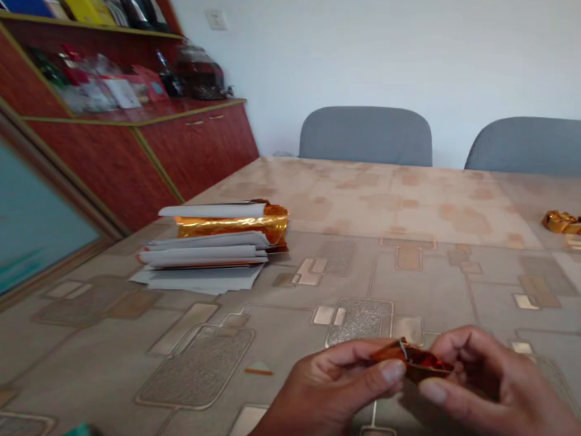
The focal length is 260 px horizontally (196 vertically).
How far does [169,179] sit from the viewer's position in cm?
138.1

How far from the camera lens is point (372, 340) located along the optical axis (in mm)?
197

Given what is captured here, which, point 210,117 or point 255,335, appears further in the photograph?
point 210,117

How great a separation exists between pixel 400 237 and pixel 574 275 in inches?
10.22

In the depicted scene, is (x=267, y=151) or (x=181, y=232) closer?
(x=181, y=232)

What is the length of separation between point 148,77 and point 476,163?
1622 mm

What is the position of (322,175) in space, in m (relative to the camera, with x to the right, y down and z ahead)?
(0.078, -0.139, 0.649)

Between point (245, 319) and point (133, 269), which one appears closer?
point (245, 319)

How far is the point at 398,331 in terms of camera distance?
254 mm

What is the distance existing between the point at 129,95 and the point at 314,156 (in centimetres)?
105.8

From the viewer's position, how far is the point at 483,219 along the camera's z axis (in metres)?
0.401

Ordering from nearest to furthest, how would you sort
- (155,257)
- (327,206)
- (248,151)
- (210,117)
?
1. (155,257)
2. (327,206)
3. (210,117)
4. (248,151)

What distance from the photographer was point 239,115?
1.705 m

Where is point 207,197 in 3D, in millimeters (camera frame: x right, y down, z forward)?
(-154, -56, 615)

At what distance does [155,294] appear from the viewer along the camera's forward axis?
0.378 m

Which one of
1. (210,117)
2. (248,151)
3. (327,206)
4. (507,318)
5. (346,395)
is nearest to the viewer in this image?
(346,395)

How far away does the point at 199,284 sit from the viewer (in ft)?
1.234

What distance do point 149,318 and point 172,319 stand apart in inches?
0.95

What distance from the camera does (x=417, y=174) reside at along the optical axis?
1.979 ft

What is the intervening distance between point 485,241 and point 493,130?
1.660ft

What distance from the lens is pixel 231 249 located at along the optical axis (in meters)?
0.359

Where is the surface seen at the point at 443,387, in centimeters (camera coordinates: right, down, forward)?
(9.1, 14.1, 13.9)

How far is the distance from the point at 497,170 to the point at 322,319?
0.689 metres
